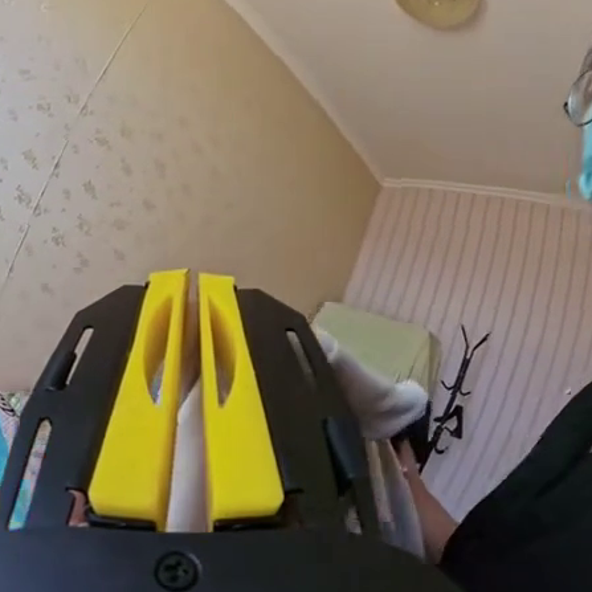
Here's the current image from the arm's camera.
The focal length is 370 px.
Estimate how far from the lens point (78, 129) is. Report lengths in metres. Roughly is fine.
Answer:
approximately 1.13 m
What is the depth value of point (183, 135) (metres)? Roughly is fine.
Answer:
approximately 1.48 m
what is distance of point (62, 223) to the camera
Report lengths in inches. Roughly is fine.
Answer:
approximately 46 in
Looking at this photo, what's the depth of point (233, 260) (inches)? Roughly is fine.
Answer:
approximately 73 in
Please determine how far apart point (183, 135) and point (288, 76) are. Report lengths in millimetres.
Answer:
approximately 800 mm
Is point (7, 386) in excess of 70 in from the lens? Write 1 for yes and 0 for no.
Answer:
0
